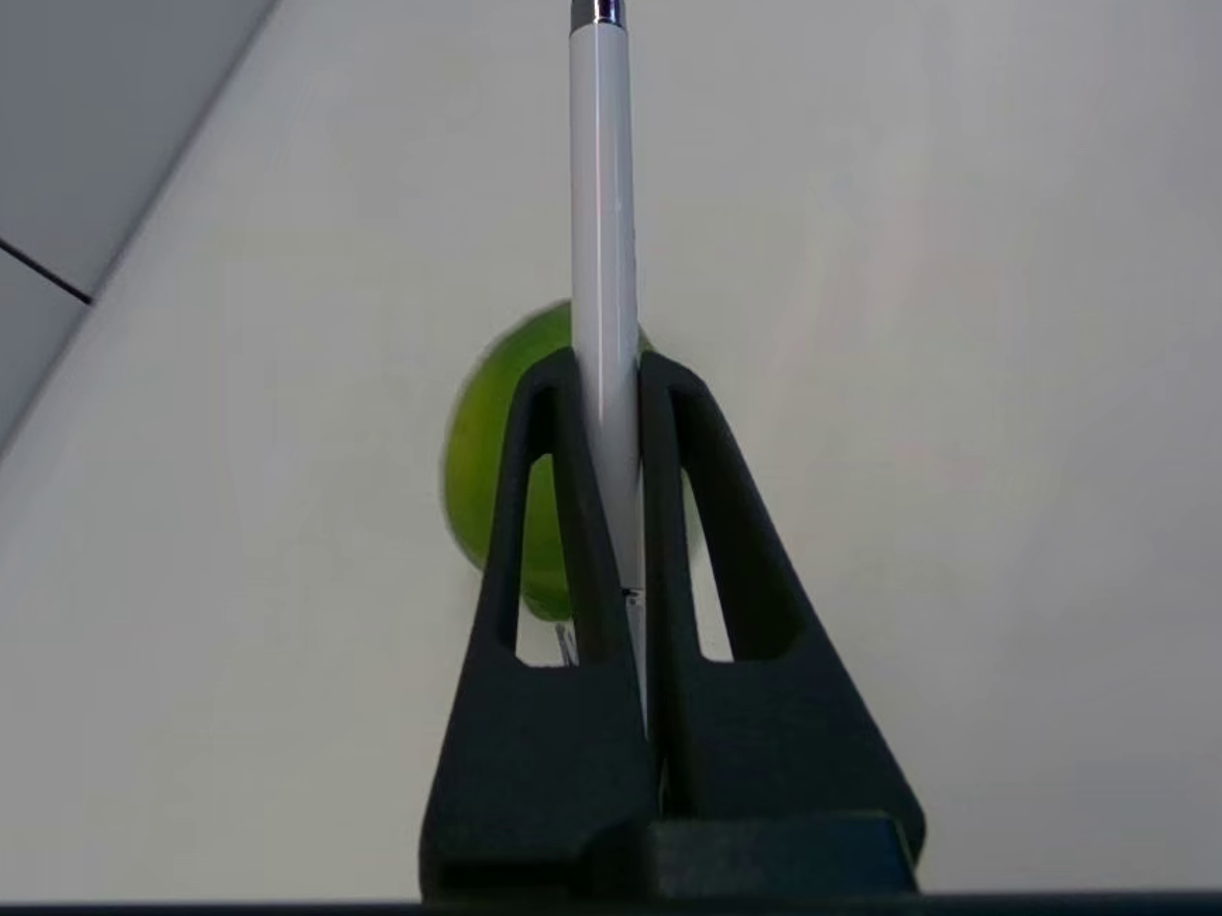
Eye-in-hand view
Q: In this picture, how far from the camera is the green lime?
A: Approx. 9.1 in
